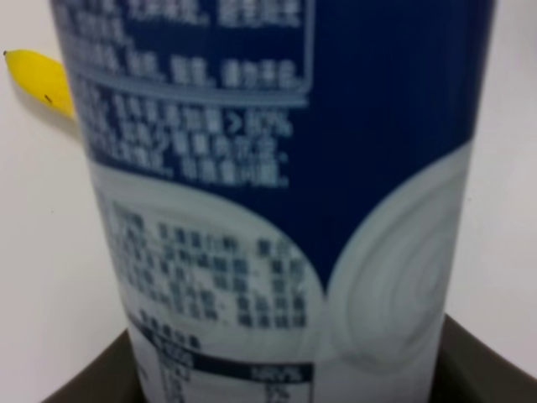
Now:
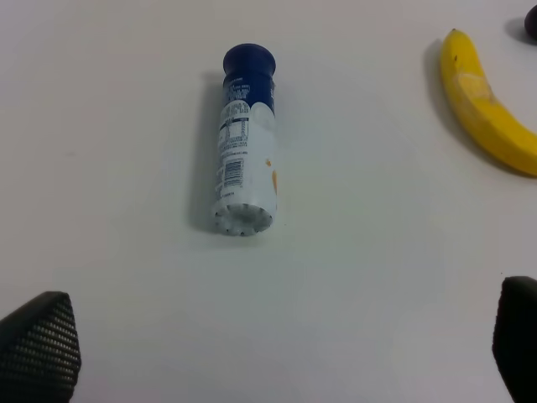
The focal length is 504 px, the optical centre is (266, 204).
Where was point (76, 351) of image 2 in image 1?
on the gripper
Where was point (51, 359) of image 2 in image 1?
on the gripper
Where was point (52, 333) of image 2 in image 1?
on the gripper
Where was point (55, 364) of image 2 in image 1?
on the gripper
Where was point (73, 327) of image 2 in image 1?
on the gripper
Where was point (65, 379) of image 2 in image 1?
on the gripper
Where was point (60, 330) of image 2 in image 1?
on the gripper
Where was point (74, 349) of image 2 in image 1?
on the gripper
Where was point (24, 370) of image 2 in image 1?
on the gripper
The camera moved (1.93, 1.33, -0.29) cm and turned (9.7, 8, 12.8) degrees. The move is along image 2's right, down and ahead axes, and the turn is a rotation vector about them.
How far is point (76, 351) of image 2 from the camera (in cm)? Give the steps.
Same point in image 1: it moves with the camera, so can't triangulate
Depth by eye ≈ 12.0 cm
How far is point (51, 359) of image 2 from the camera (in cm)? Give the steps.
Same point in image 1: it moves with the camera, so can't triangulate
Depth by eye ≈ 10.6 cm
